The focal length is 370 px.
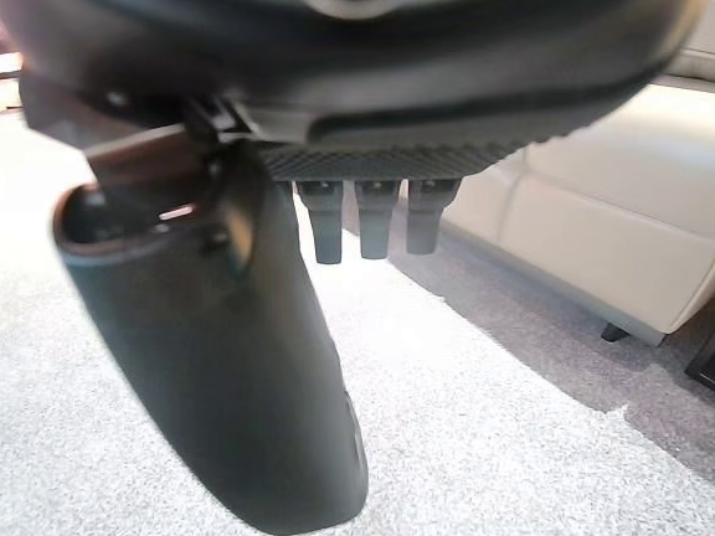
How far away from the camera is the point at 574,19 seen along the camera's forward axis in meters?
0.044

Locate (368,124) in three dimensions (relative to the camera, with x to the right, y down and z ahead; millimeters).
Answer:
(1, -21, 55)

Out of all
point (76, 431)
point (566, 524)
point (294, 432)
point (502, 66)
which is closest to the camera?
point (502, 66)

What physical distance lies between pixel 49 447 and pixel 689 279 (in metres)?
0.870

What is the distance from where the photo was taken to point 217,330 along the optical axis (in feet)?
0.201

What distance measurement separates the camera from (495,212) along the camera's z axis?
0.682 meters

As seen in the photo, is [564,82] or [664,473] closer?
[564,82]

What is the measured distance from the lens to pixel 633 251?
0.516 m

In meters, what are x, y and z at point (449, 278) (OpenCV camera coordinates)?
(0.195, 0.023, 0.801)

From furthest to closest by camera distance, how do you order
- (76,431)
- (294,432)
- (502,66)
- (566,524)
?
1. (76,431)
2. (566,524)
3. (294,432)
4. (502,66)

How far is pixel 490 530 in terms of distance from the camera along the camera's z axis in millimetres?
395

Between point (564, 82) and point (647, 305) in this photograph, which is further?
point (647, 305)

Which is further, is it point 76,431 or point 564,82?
point 76,431

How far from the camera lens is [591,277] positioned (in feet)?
1.888

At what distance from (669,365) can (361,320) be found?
1.567ft

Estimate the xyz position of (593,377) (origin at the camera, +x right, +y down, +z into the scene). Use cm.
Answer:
(34.8, 16.3, 56.3)

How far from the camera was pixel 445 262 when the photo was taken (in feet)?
2.831

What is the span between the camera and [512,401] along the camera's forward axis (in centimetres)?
53.3

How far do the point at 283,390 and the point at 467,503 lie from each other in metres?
0.446

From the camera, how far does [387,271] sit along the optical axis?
33.23 inches

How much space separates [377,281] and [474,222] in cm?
22.8

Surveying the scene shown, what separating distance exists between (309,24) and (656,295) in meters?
0.618
